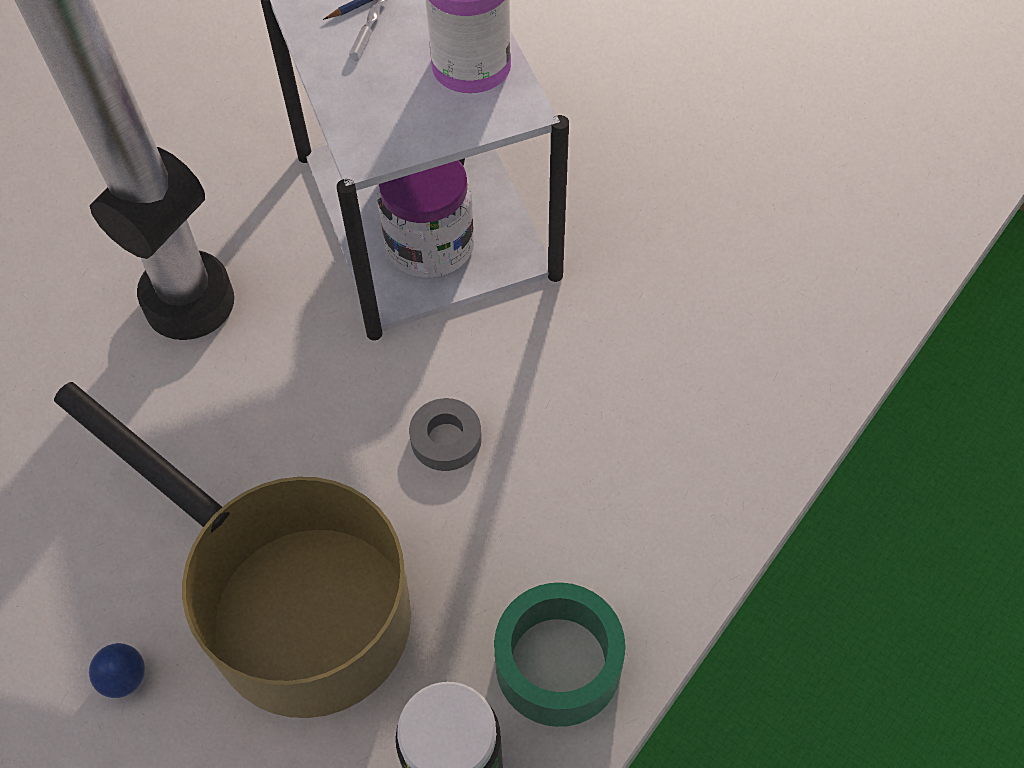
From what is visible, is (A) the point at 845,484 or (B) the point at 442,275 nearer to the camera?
(B) the point at 442,275

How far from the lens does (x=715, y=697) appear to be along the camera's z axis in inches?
66.17

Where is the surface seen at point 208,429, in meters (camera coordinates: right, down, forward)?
(-0.275, 0.041, 1.127)

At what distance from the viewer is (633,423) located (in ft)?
3.691

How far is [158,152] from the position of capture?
1.022 metres

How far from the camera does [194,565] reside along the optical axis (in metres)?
0.969

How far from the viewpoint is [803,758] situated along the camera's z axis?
64.47 inches

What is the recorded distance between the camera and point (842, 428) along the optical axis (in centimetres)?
112.0

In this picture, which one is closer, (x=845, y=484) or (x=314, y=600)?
(x=314, y=600)

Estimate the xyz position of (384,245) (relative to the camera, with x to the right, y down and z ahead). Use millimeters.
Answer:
(-125, -136, 1220)

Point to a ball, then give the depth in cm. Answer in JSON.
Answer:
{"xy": [116, 670], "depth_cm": 97.1}

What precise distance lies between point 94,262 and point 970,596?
125.3 centimetres

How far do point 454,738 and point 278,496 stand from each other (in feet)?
0.898

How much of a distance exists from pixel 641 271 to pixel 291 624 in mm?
474

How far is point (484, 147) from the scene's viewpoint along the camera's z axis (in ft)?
3.335

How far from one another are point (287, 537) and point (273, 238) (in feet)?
1.077

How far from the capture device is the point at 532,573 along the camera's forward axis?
105.2 cm
